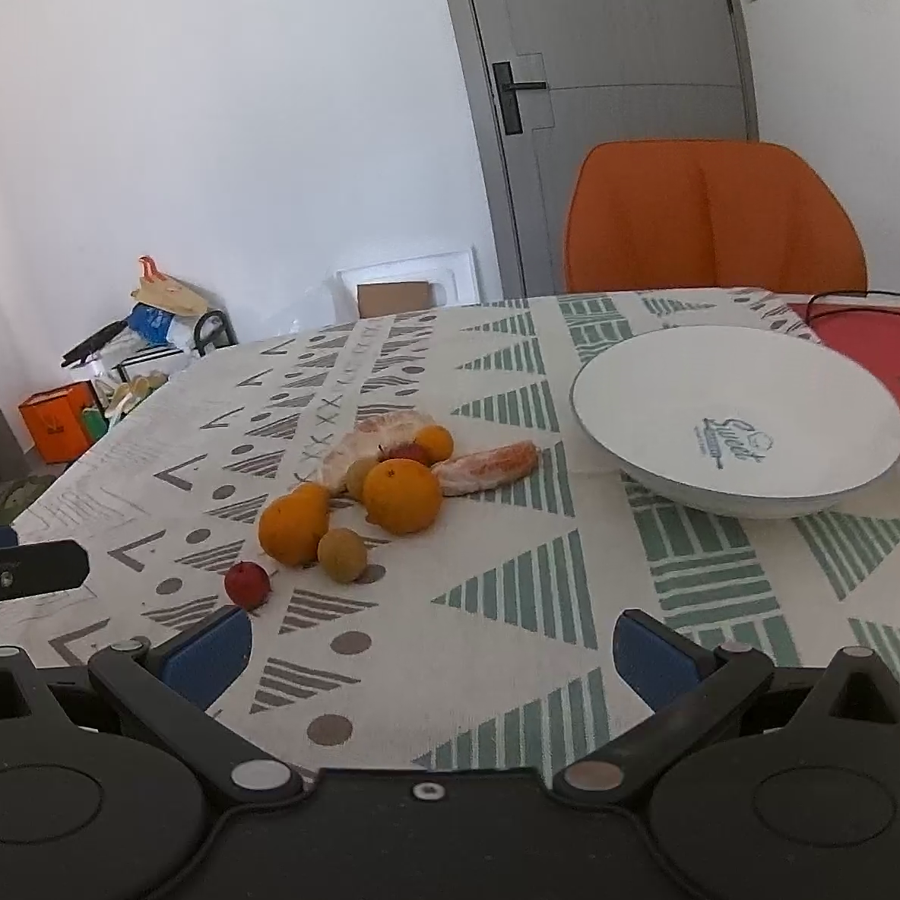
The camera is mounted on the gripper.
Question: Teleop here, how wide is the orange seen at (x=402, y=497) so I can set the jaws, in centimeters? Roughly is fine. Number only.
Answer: 4

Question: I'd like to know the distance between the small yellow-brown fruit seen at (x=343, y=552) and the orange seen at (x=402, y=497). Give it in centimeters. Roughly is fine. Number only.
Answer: 4

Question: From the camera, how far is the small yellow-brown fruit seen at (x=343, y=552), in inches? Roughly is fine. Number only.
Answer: 11

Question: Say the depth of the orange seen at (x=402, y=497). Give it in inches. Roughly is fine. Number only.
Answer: 12

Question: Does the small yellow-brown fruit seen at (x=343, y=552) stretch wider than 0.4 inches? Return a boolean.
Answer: True

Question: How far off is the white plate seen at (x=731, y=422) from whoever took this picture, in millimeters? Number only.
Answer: 327

